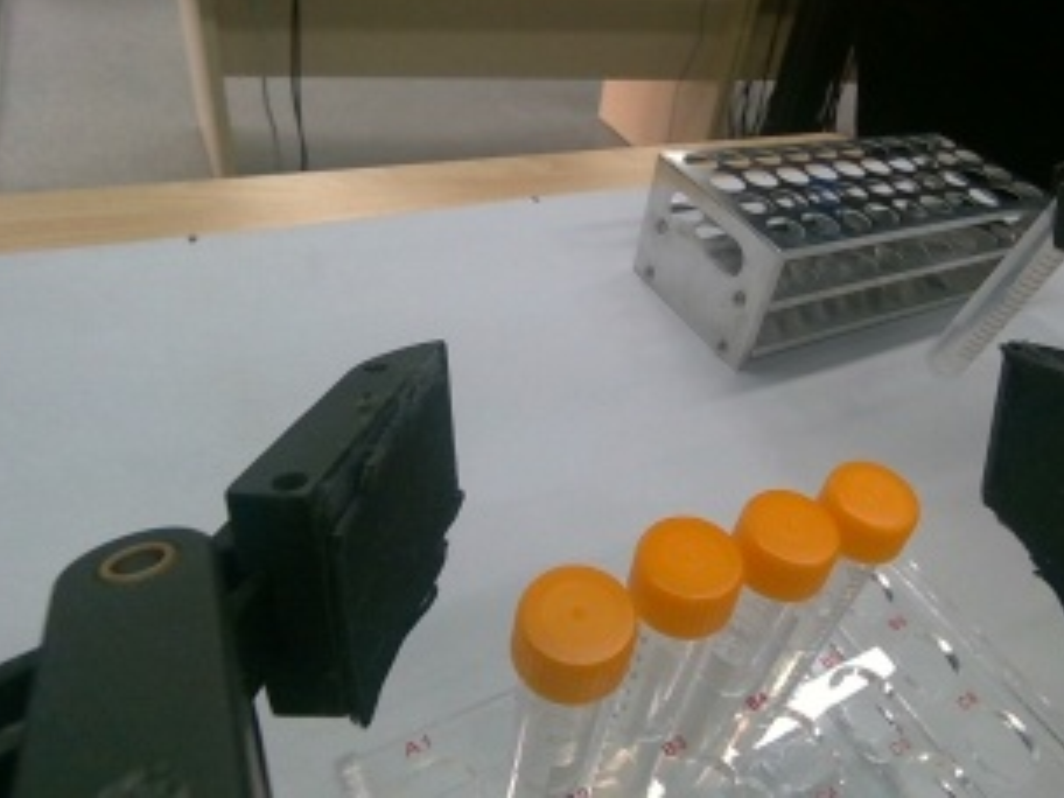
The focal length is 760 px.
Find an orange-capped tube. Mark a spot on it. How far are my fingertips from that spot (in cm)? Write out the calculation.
Where the fingertips would meet: pixel (707, 428), depth ≈ 11.4 cm
Orange-capped tube: pixel (575, 631), depth ≈ 12.4 cm
Forward = object depth - fingertip depth = 12.4 - 11.4 = 1.0 cm
Right of the fingertips ≈ -2.1 cm
Down from the fingertips ≈ 3.4 cm
Straight-line distance = √(forward² + right² + down²) = √(1.0² + (-2.1)² + 3.4²) = 4.1 cm
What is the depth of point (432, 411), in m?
0.087
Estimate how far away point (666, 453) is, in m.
0.338
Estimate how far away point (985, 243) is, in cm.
45.6
